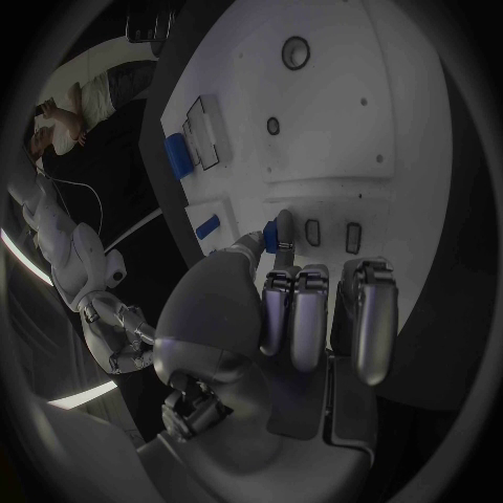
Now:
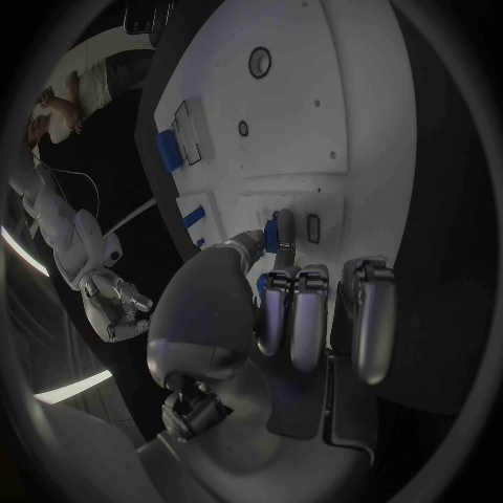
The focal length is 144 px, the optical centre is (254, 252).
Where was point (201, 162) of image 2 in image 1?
[217, 167]
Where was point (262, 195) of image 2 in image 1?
[293, 202]
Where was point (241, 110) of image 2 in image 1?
[271, 105]
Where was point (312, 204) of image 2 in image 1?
[352, 212]
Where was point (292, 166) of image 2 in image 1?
[333, 169]
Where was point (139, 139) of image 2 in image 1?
[145, 148]
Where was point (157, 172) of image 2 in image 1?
[164, 181]
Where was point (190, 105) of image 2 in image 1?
[206, 101]
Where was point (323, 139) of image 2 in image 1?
[369, 141]
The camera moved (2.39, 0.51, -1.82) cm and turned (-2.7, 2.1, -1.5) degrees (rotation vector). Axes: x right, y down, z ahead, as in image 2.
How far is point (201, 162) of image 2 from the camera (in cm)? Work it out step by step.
Same point in image 1: (217, 167)
Lens distortion: too large to triangulate
Depth by eye ≈ 19.4 cm
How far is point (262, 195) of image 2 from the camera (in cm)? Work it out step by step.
Same point in image 1: (293, 202)
Lens distortion: too large to triangulate
Depth by eye ≈ 14.3 cm
